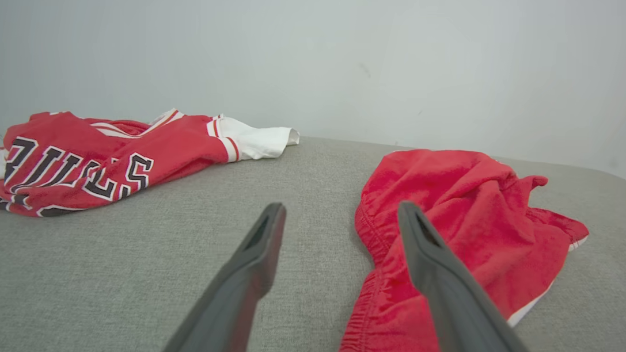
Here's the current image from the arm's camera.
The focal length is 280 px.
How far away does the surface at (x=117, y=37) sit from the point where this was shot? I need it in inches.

24.0

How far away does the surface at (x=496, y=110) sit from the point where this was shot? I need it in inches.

27.9

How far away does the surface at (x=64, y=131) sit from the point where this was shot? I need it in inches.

10.9

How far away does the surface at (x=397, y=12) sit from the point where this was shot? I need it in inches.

23.2

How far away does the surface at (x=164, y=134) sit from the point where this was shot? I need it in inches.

12.7

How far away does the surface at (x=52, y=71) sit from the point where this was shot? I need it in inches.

25.4

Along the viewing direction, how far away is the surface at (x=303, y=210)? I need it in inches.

10.9

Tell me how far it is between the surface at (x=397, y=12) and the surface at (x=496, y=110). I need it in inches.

14.4

